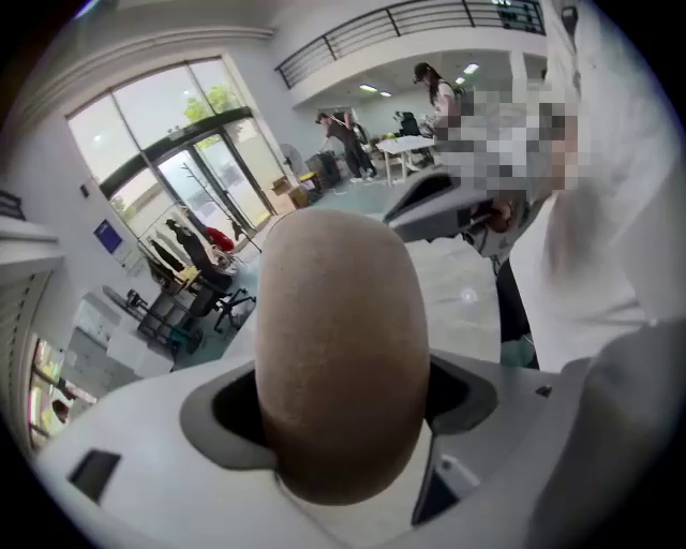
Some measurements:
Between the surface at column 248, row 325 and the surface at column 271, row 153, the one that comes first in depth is the surface at column 248, row 325.
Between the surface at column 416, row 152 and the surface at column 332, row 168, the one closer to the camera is the surface at column 416, row 152.
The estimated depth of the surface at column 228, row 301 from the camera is 178 cm.
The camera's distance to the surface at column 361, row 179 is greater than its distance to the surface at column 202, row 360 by 208 cm.
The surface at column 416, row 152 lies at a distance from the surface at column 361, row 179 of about 142 cm.
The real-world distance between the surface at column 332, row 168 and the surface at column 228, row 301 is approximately 417 cm.
